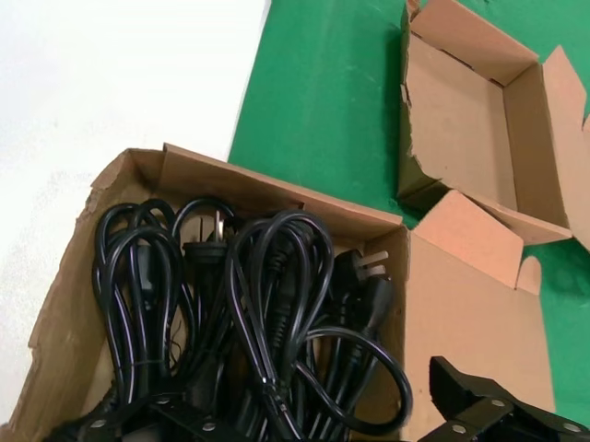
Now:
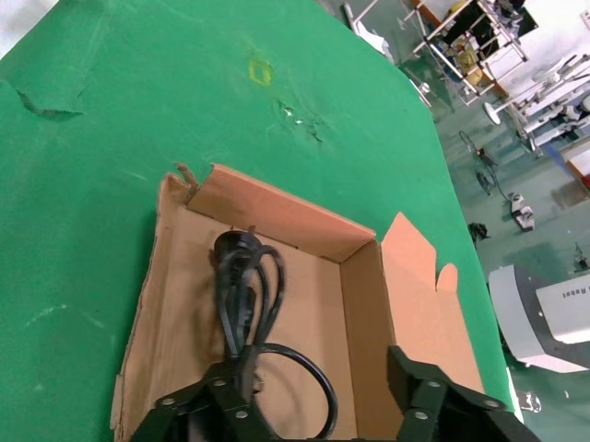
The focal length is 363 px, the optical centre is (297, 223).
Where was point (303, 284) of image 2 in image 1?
[478, 93]
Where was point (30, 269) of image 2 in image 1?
[339, 46]
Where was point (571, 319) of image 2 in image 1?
out of view
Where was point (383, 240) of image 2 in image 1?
[544, 62]
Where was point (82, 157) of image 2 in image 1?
out of view
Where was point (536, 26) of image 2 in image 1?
out of view
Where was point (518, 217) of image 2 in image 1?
out of view
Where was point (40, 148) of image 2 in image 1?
out of view
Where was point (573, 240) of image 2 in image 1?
out of view
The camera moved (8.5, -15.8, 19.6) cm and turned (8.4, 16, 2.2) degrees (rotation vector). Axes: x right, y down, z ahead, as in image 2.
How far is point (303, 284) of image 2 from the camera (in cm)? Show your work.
Match in image 1: (478, 93)
Lens distortion: small
Corrected for the turn = (478, 93) rotated by (-8.4, -16, -2.2) degrees = (356, 155)
Parallax in y = 155 − 284 = -129 px
Pixels from centre = 155 − 223 = -68 px
Depth = (focal length × move down − pixels from centre × move ahead) ÷ parallax = (363 × (-15.8) − (-68) × 19.6) ÷ (-129) = (-5735.4 − (-1332.8)) ÷ (-129) = -4402.6 ÷ (-129) = 34.1 cm
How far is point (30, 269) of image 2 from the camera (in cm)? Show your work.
Match in image 1: (339, 46)
Lens distortion: small
Corrected for the turn = (339, 46) rotated by (-8.4, -16, -2.2) degrees = (232, 107)
Parallax in x = 232 − 30 = 202 px
Pixels from centre = 232 − 297 = -65 px
Depth = (focal length × move right − pixels from centre × move ahead) ÷ parallax = (363 × 8.5 − (-65) × 19.6) ÷ 202 = (3085.5 − (-1274)) ÷ 202 = 4359.5 ÷ 202 = 21.6 cm
